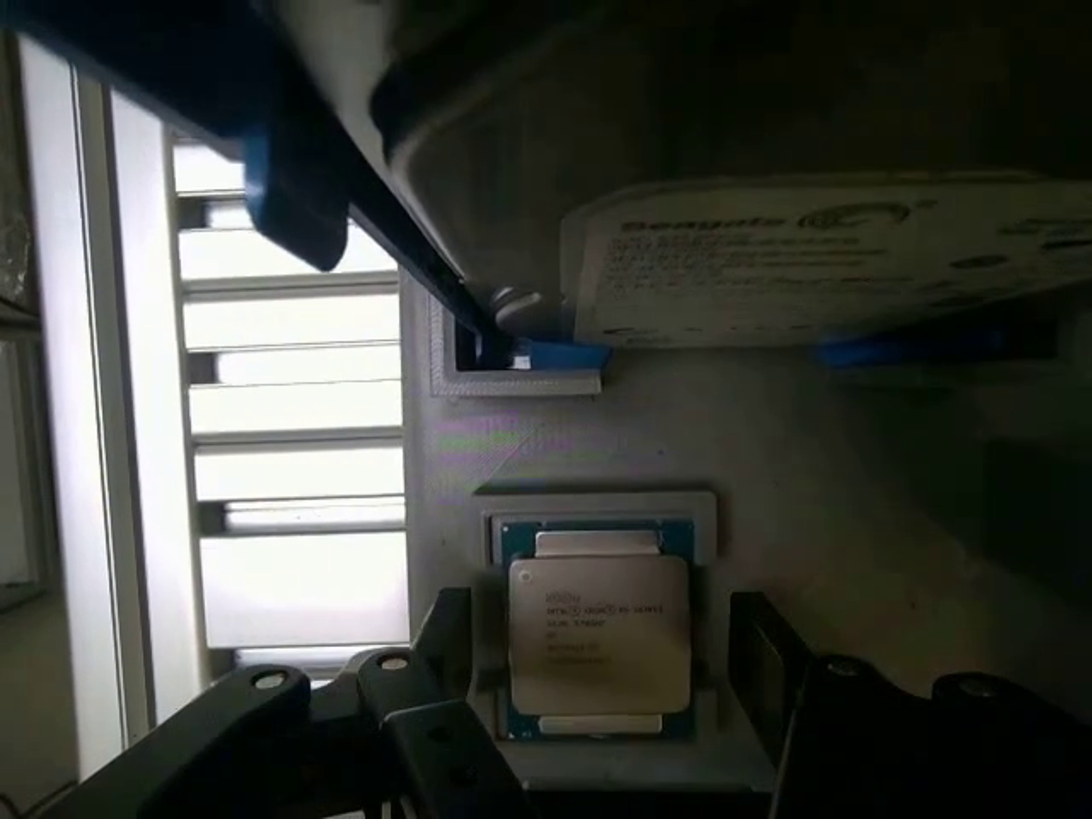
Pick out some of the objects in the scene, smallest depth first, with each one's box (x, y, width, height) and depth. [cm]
1. blue plastic bracket: [0, 0, 515, 369], 3.2 cm
2. blue plastic bracket: [817, 314, 241, 55], 13.8 cm
3. silver computer processor: [508, 555, 183, 162], 15.4 cm
4. white slatted panel: [174, 142, 236, 523], 17.5 cm

